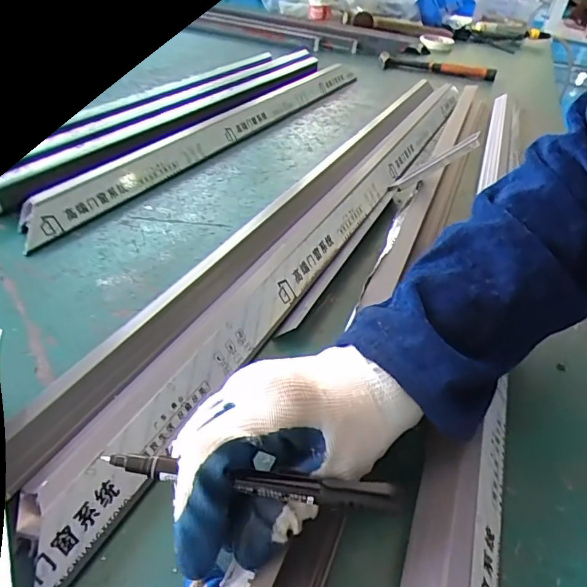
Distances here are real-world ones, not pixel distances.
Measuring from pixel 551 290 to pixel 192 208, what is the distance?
354 mm

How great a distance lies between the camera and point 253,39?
3.282ft

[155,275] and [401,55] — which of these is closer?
[155,275]

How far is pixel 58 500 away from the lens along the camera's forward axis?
23.2 centimetres

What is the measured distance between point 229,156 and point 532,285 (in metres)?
0.44

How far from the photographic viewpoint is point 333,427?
0.690ft

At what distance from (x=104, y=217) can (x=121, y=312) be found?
14.1cm

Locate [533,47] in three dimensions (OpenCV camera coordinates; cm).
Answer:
(75.8, -77.5, 151.0)

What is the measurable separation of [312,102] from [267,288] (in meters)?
0.54

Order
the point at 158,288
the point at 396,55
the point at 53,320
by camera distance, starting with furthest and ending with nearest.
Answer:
1. the point at 396,55
2. the point at 158,288
3. the point at 53,320

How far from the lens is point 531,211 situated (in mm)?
287

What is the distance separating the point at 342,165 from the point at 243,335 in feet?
1.03

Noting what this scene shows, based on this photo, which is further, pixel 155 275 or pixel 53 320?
pixel 155 275

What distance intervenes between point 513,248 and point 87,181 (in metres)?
0.40

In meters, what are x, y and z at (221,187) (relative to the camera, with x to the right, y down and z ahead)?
(-0.082, -0.121, 0.547)

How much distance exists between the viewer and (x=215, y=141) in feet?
2.00

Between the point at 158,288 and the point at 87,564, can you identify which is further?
the point at 158,288

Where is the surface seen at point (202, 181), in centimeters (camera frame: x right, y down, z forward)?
(-10.6, -13.1, 55.7)

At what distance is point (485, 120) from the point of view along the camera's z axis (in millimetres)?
844

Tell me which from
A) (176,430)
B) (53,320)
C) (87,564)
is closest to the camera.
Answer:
(87,564)

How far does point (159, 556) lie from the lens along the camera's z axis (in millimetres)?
243

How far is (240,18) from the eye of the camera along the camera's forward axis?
42.01 inches

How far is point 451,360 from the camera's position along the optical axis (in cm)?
24.1
